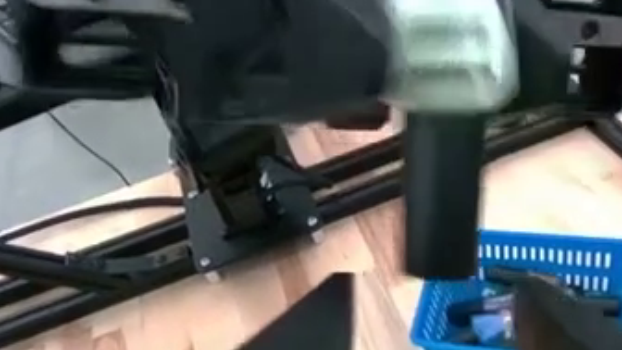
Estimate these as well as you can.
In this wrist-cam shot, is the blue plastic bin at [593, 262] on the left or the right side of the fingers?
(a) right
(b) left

a

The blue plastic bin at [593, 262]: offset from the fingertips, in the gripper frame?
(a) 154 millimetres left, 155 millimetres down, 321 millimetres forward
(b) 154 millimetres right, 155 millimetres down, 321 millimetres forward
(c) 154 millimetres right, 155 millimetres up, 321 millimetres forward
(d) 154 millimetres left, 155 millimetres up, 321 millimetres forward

b

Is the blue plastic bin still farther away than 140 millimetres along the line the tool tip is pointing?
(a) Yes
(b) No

a

